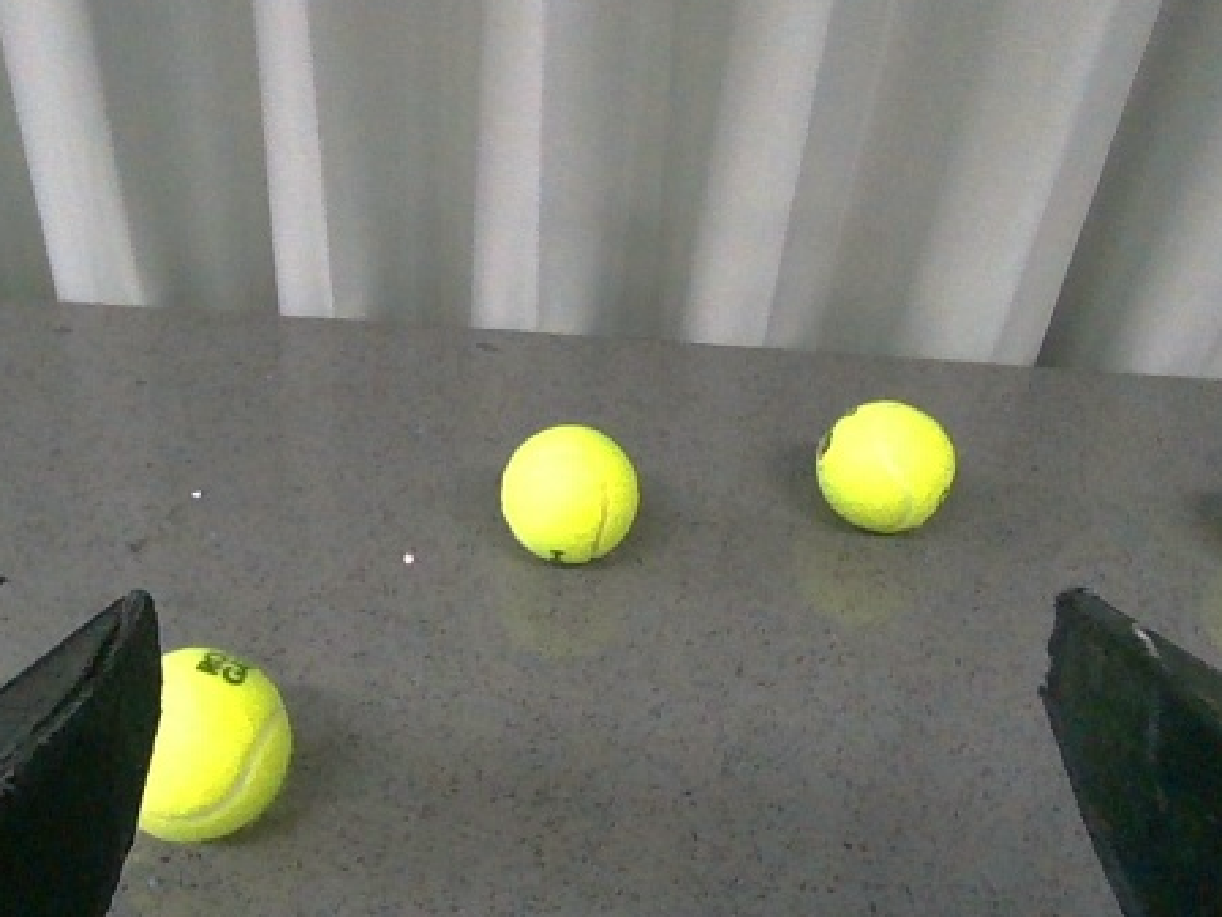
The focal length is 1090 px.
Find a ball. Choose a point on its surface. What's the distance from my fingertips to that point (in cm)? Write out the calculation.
Where the fingertips would meet: at (588, 639), depth ≈ 10.2 cm
Ball: at (219, 755), depth ≈ 36.4 cm
Ahead = object depth - fingertip depth = 36.4 - 10.2 = 26.2 cm
Right of the fingertips ≈ -10.1 cm
Down from the fingertips ≈ 9.4 cm
Distance = √(ahead² + right² + down²) = √(26.2² + (-10.1)² + 9.4²) = 29.6 cm
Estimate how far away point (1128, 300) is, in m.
0.733
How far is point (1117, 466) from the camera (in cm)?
64.9
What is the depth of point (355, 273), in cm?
74.1
